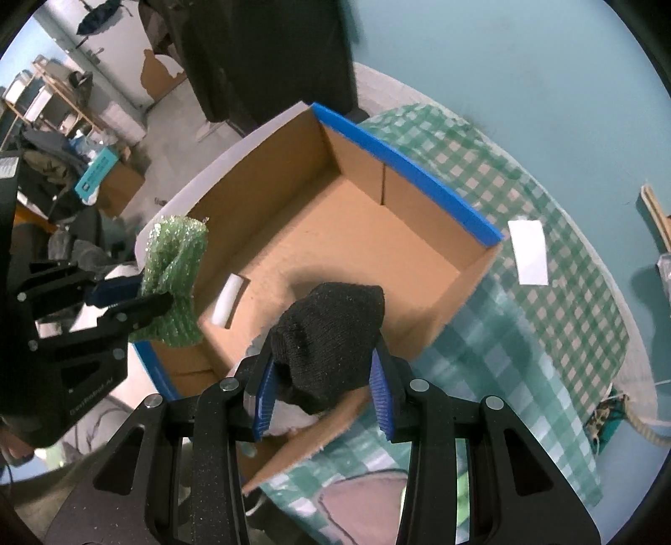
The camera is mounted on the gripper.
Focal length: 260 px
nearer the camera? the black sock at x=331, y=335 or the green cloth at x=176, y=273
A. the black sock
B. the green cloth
A
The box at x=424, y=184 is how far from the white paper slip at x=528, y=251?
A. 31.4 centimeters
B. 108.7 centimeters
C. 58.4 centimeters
C
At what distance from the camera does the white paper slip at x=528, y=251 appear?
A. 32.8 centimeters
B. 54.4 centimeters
B
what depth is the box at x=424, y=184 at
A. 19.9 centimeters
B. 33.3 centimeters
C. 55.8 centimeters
A
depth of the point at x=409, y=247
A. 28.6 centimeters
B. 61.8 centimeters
A
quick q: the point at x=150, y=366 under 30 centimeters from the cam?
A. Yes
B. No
A
